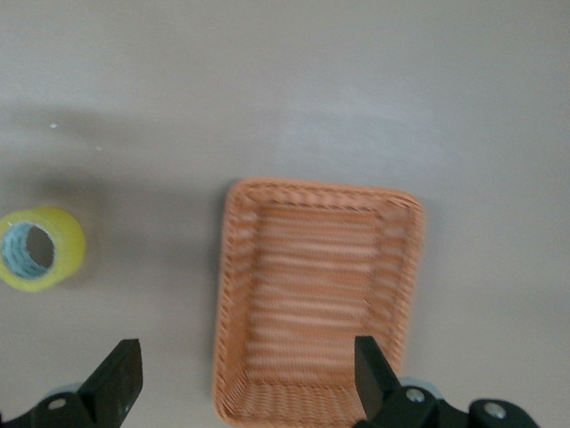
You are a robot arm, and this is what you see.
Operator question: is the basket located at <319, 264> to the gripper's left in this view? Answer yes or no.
no
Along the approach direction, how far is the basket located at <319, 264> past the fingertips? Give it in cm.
34.3
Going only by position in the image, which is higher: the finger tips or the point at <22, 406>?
the finger tips
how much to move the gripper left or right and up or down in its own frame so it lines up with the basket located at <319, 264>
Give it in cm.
right: 8.0; down: 5.4
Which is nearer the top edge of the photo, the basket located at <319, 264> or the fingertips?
the basket located at <319, 264>
